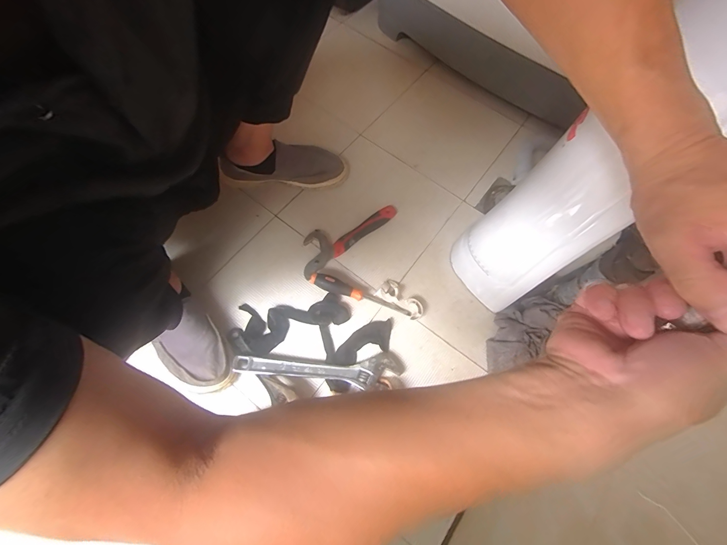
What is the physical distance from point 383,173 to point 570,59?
529 mm

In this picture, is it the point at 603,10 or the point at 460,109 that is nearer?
the point at 603,10

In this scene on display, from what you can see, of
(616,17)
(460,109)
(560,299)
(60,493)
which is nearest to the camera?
(60,493)

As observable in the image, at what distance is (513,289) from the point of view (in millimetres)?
539

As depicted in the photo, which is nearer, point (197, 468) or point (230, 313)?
point (197, 468)

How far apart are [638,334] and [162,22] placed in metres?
0.38

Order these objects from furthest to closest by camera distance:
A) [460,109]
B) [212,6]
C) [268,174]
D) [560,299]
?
1. [460,109]
2. [268,174]
3. [560,299]
4. [212,6]

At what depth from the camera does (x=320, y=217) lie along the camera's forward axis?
0.69 meters

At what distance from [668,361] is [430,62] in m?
0.93

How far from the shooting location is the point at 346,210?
2.297 ft

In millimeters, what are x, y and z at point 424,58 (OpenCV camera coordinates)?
(167, -584, 868)

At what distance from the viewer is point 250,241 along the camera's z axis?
0.66 meters

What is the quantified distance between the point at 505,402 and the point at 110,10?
323 mm

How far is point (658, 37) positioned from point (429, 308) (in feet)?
1.59

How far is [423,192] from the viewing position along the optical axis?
727mm

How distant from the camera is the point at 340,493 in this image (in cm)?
16.7

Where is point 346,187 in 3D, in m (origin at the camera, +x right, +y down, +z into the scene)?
(-0.039, -0.192, 0.718)

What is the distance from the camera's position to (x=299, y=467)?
172mm

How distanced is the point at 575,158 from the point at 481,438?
341 millimetres

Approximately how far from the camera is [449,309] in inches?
24.73

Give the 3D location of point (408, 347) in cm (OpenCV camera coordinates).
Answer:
(8.4, 14.1, 59.8)

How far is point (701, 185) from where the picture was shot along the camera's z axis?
18.5 cm

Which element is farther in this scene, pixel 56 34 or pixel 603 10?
pixel 603 10
